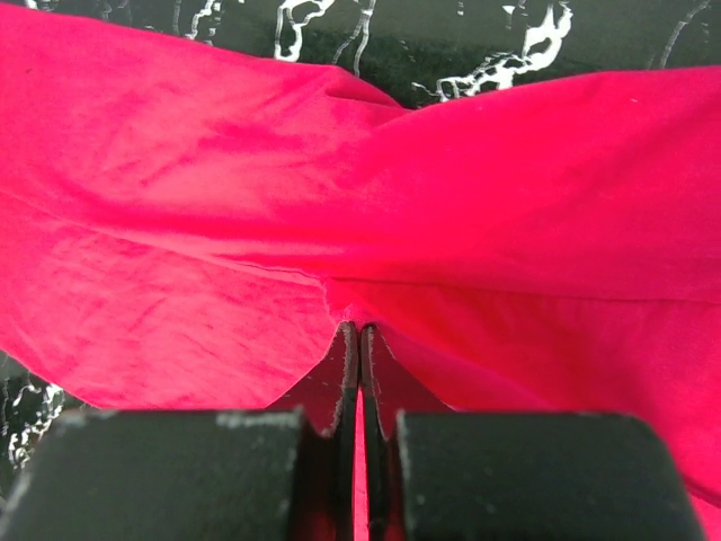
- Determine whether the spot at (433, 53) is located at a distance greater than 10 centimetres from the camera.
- Yes
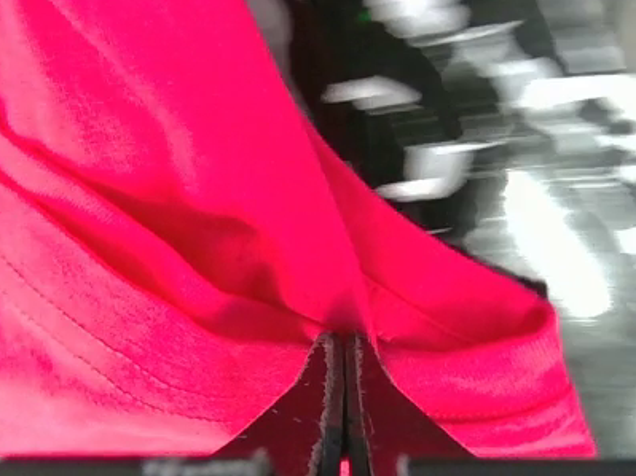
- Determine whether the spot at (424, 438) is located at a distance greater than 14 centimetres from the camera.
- No
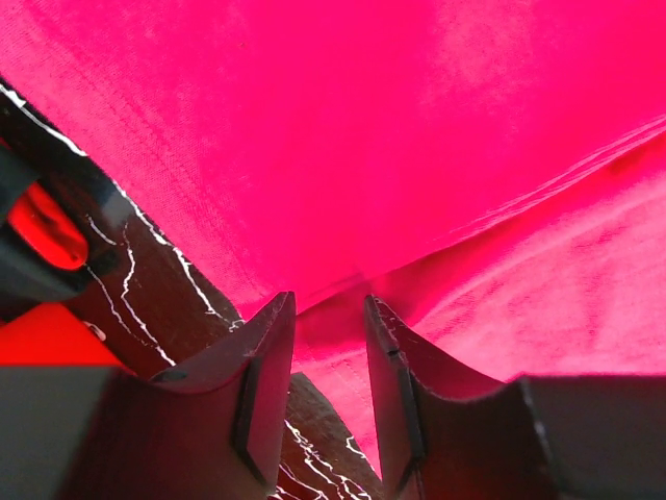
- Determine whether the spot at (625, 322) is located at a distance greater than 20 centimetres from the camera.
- No
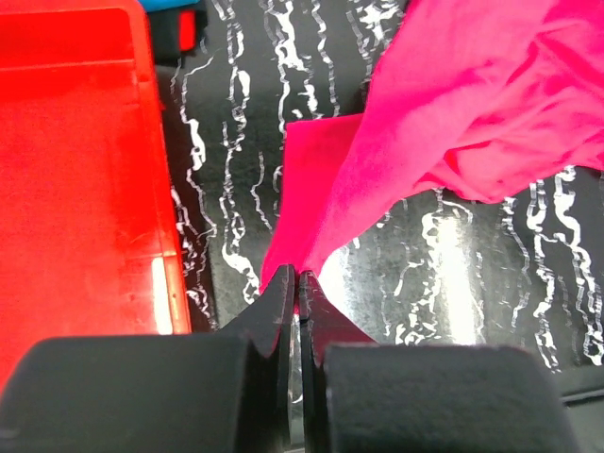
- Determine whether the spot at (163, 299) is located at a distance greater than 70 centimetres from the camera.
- No
